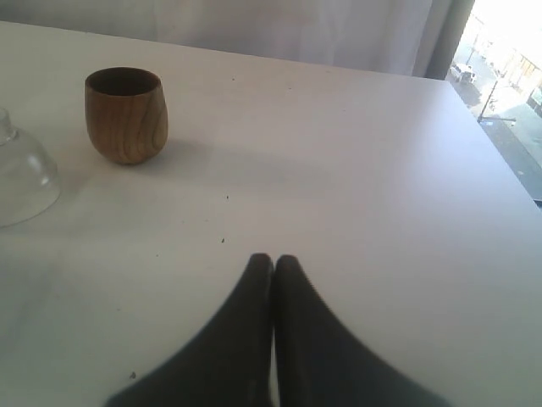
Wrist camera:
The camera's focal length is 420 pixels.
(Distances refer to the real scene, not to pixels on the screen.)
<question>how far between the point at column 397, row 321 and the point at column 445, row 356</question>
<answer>38 mm</answer>
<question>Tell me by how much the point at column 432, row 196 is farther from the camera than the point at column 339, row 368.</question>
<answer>382 mm</answer>
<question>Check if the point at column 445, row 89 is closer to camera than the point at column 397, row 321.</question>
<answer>no</answer>
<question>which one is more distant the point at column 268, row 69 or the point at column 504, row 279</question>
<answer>the point at column 268, row 69</answer>
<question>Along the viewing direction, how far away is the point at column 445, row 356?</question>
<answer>293 mm</answer>
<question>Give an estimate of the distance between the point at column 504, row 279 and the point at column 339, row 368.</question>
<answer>355 mm</answer>
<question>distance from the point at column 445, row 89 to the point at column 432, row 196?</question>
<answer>338 mm</answer>
